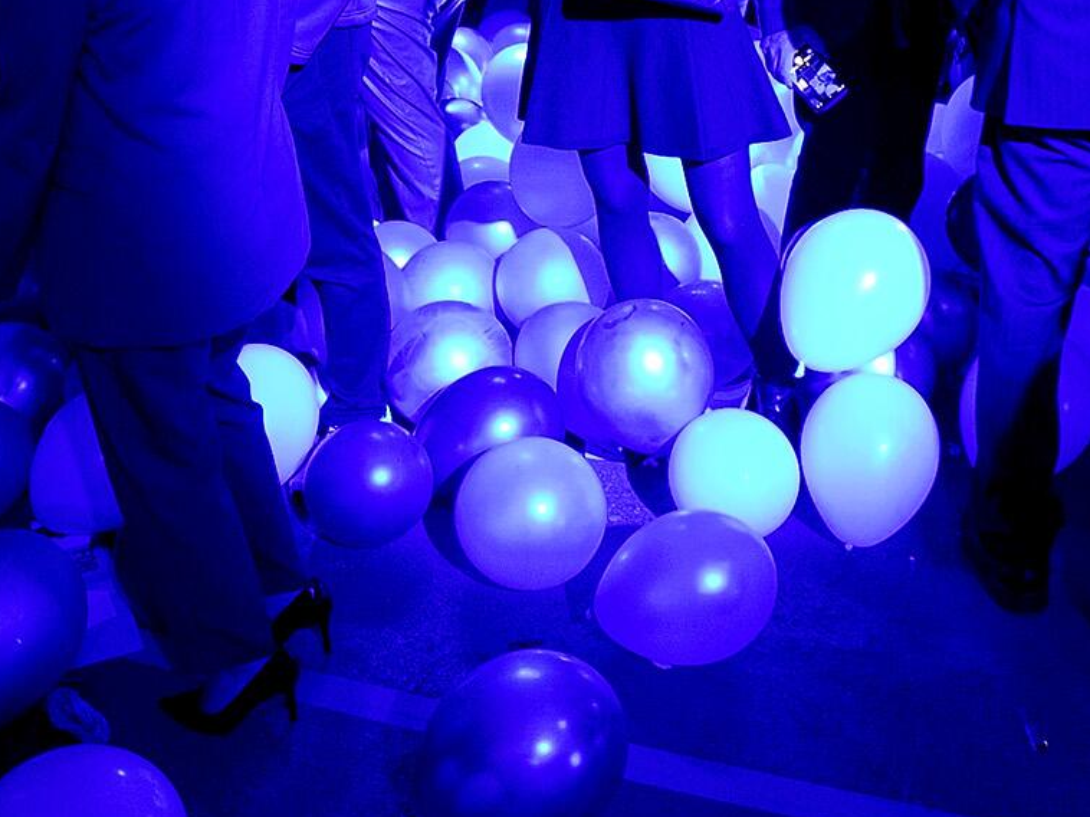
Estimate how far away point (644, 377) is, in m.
2.766
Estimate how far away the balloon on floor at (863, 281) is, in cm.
283.8
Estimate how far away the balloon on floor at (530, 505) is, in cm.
252.9
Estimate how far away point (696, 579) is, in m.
2.338
